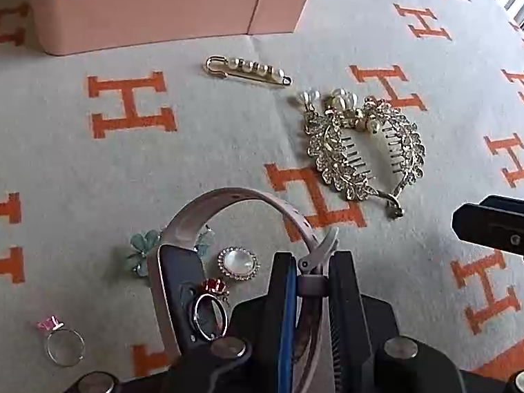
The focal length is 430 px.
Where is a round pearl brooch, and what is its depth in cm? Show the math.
Position in the image: (237, 262)
Edge pixels: (216, 264), (258, 264)
Span in pixels = 258 - 216 = 42 px
Actual span ~ 2.0 cm
Distance = focal length * actual span / span in pixels = 430 * 2.0 / 42 = 20.5 cm
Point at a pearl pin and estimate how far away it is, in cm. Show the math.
Position in the image: (248, 70)
Edge pixels: (204, 62), (291, 78)
Span in pixels = sqrt((291 - 204)**2 + (78 - 62)**2) = 88 px
Actual span ~ 5.5 cm
Distance = focal length * actual span / span in pixels = 430 * 5.5 / 88 = 26.9 cm
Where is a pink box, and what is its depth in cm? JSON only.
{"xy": [168, 2], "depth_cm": 22.7}
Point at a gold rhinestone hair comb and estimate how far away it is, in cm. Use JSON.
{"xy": [362, 148], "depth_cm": 25.3}
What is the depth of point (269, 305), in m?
0.094
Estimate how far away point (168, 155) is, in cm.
21.0
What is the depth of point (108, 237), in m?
0.177
